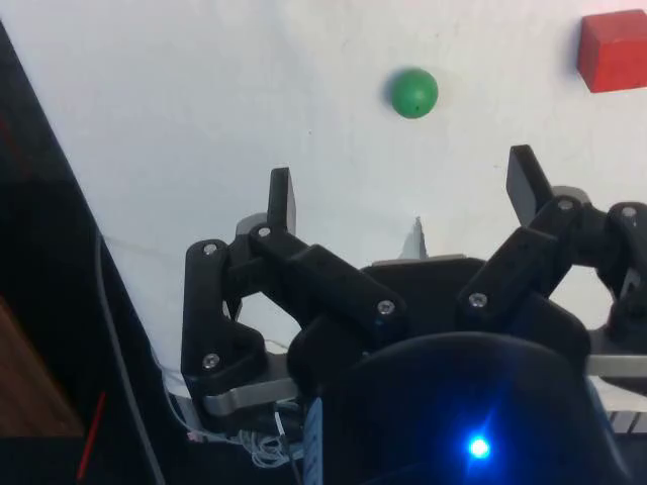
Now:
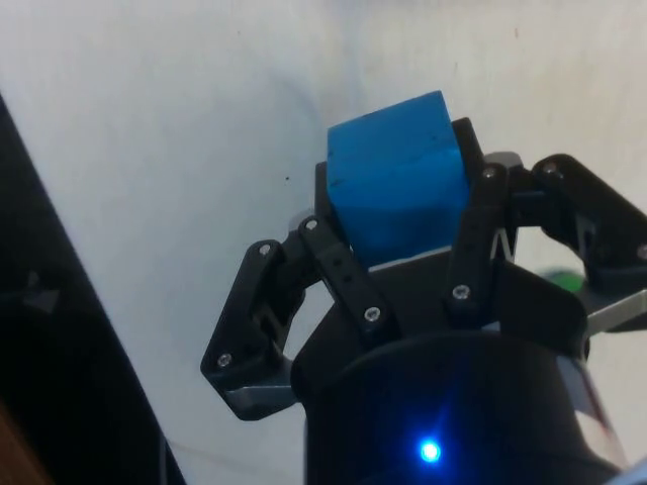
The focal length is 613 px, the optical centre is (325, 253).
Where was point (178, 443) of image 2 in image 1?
[113, 238]
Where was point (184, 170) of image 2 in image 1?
out of view
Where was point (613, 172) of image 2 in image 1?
out of view
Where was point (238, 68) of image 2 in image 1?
out of view
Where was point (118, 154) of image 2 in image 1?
out of view
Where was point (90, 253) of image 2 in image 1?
[28, 53]
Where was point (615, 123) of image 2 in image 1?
out of view
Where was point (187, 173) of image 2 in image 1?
out of view
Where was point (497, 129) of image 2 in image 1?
out of view
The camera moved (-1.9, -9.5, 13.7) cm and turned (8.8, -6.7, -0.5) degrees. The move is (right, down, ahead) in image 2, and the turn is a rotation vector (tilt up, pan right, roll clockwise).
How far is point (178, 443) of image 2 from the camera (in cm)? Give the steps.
In image 1: (113, 238)
Lens distortion: small
Corrected for the turn = (113, 238) rotated by (-8.8, 6.7, 0.5) degrees = (189, 330)
Shift in y = 330 - 443 = -113 px
Pixels from centre = 330 - 253 = 77 px
Depth = (focal length · move down - pixels from centre · move ahead) / shift = (613 · (-9.5) - 77 · 13.7) / (-113) = (-5823.5 - 1054.9) / (-113) = -6878.4 / (-113) = 60.9 cm
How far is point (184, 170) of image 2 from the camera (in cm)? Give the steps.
In image 1: out of view, so can't triangulate
Depth ≈ 42.8 cm
